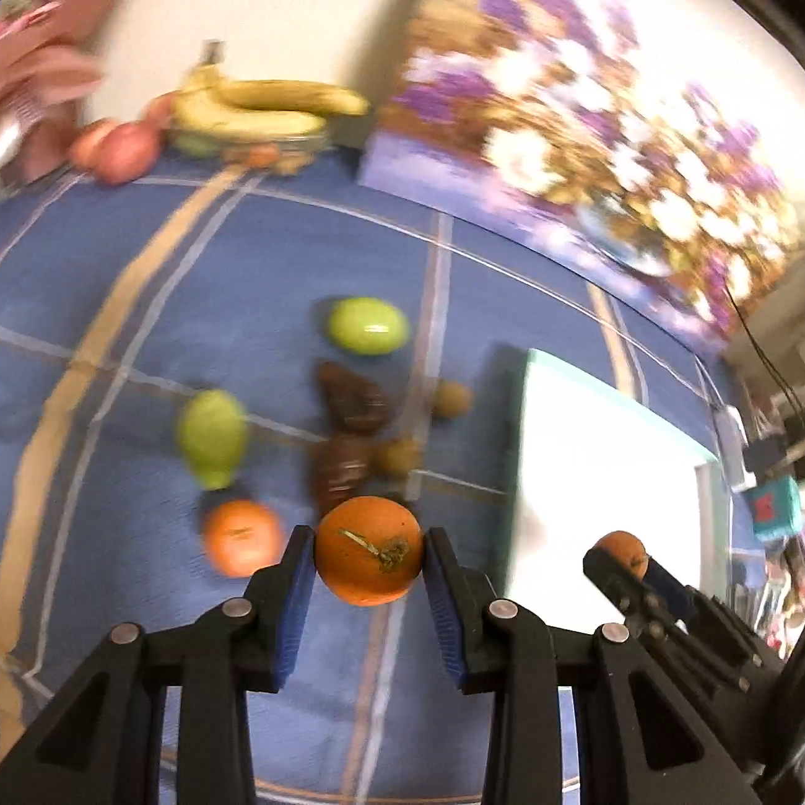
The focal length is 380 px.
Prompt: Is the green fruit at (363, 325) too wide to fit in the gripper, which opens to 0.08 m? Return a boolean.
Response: false

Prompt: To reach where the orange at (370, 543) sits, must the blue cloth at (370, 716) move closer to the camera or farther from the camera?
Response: closer

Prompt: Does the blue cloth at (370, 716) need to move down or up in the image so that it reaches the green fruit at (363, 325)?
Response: up

